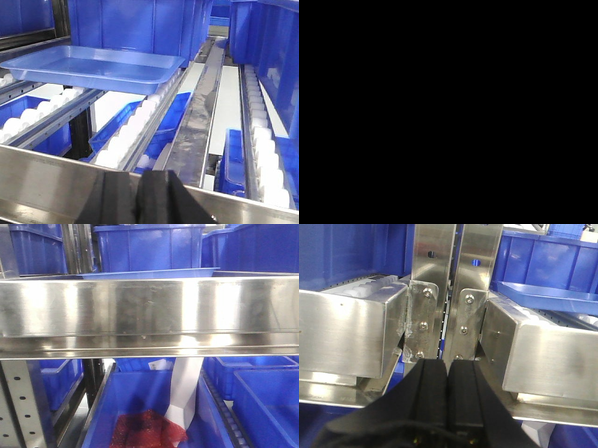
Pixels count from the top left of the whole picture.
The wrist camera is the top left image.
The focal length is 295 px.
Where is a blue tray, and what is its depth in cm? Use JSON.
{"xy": [93, 67], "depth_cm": 68.0}
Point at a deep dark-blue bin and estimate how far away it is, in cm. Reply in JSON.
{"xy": [134, 21], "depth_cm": 74.8}
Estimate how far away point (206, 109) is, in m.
0.428
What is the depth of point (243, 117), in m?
0.472
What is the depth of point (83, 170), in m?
0.286
